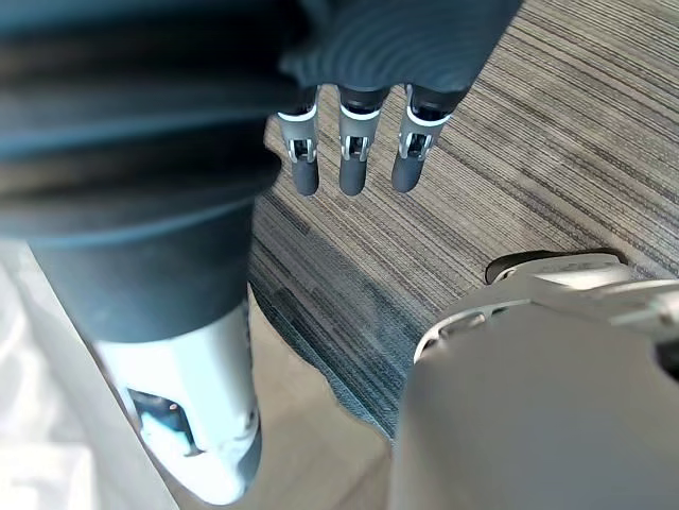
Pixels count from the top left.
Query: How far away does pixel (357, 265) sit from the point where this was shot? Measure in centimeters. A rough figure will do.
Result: about 65 cm
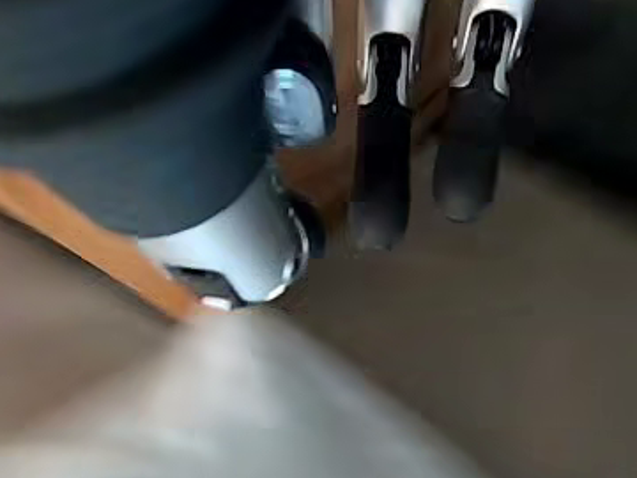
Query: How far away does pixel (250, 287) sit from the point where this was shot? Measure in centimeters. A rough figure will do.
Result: about 10 cm
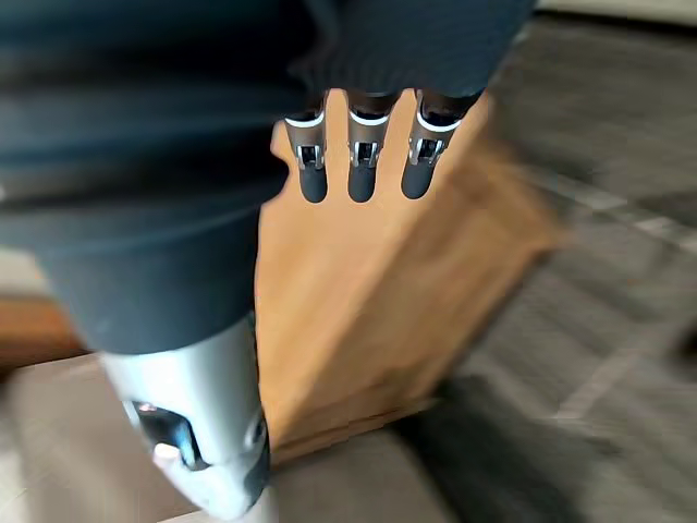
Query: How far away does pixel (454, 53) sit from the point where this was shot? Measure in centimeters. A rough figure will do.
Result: about 6 cm
